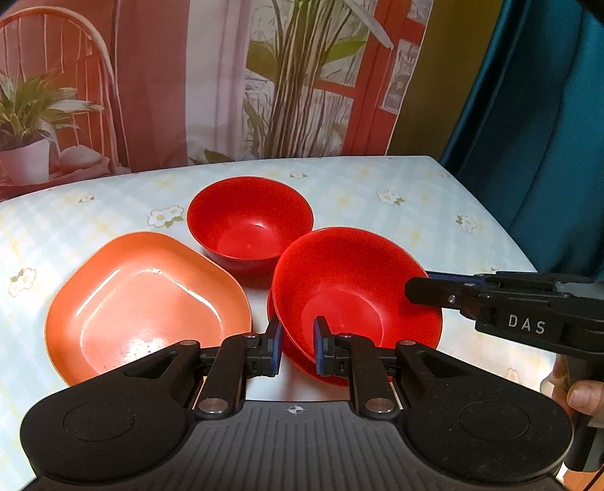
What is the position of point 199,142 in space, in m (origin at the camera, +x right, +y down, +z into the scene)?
(-0.157, -0.177, 0.409)

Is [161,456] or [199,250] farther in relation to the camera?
[199,250]

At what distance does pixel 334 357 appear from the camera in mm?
99

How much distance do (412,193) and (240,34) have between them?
0.339 m

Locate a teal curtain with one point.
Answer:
[547,113]

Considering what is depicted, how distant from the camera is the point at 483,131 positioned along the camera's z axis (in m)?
0.473

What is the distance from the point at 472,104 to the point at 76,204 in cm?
77.8

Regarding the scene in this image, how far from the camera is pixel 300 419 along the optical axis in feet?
0.184

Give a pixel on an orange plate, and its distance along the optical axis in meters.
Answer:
[147, 298], 0.200 meters

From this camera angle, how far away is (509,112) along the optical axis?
0.392 metres

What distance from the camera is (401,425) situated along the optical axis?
5.2cm

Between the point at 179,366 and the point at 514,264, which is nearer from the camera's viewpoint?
the point at 179,366

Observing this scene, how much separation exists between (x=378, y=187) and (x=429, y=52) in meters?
0.282

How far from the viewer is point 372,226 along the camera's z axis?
330mm

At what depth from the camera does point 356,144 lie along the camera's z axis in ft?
1.584

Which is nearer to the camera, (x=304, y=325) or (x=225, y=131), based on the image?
(x=304, y=325)

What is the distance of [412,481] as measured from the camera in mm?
35

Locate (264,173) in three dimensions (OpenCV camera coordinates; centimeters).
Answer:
(-4.3, -10.5, 36.6)

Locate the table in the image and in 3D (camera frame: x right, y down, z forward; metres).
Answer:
(415, 196), at (0.175, -0.084, 0.391)

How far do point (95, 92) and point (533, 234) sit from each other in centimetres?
70.4
